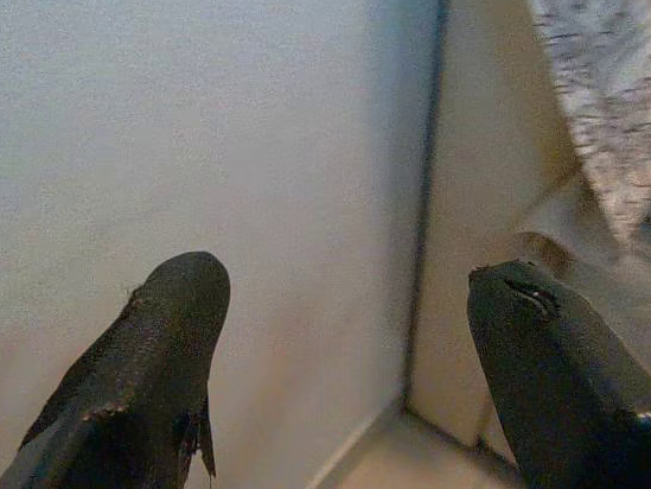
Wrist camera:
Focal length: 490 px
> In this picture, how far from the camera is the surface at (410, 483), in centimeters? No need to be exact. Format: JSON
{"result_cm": 84}
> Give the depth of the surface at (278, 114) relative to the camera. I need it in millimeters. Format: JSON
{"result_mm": 372}
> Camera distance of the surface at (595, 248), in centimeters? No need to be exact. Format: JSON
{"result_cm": 48}
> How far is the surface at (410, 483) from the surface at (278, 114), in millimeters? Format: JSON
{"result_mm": 708}
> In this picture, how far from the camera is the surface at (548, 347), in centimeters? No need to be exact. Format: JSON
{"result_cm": 7}
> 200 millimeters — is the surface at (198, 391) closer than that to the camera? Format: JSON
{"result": true}
